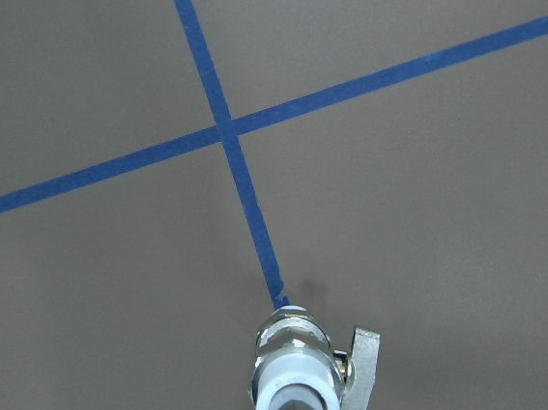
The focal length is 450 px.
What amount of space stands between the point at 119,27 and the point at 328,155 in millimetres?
150

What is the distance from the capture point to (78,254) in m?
0.278

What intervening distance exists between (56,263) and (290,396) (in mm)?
182

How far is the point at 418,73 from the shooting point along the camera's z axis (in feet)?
0.880

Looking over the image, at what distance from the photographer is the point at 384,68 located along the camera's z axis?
0.269 meters

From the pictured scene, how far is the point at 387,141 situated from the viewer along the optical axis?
0.270 meters

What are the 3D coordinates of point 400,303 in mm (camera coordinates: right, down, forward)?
(77, 60, 275)

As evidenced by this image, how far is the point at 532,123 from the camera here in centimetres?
26.7

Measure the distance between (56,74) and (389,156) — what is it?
8.30 inches

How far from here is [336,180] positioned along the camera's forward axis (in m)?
0.272

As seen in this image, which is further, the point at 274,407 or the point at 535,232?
the point at 535,232

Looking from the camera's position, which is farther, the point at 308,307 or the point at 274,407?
the point at 308,307

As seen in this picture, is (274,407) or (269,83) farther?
(269,83)

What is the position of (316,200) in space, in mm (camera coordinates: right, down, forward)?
(26, -3, 273)

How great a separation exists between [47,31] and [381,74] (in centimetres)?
20.6

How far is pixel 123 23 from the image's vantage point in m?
0.271

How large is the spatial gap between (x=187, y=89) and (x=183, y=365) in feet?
0.564

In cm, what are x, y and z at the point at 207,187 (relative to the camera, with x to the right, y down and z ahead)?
(-4.1, -1.1, 27.5)

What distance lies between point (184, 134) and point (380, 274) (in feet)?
0.483

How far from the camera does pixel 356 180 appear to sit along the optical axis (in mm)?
272

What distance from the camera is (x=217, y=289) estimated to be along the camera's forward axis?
10.91 inches
